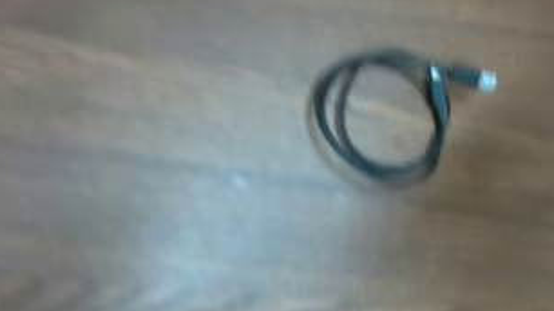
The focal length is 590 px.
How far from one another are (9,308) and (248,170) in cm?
18.0

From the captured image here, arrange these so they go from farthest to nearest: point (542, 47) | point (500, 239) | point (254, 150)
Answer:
1. point (542, 47)
2. point (500, 239)
3. point (254, 150)

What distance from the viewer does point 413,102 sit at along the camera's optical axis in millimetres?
490

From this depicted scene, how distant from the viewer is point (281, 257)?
0.440m

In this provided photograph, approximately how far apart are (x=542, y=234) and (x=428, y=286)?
125 millimetres

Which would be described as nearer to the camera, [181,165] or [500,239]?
[181,165]

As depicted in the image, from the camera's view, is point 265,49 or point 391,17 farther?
point 391,17

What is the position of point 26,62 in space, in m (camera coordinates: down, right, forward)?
(-0.060, -0.163, 0.428)

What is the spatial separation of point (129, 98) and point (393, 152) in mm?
203

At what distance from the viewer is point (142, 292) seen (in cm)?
41.4

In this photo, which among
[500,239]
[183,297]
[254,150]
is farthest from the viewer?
[500,239]

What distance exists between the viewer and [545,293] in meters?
0.486

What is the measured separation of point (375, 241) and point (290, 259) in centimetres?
7.1

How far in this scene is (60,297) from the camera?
15.87 inches

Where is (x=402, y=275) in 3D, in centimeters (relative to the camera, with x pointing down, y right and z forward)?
(9.7, 10.1, 45.9)

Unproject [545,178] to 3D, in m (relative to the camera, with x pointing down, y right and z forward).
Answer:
(0.019, 0.244, 0.507)

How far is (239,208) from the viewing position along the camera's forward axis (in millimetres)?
440

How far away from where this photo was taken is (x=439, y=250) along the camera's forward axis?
470 millimetres

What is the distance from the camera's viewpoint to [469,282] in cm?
47.1

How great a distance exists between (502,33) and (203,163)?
294mm

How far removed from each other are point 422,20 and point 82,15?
0.871ft

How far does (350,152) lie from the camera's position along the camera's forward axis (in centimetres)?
46.7

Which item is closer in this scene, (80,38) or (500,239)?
(80,38)
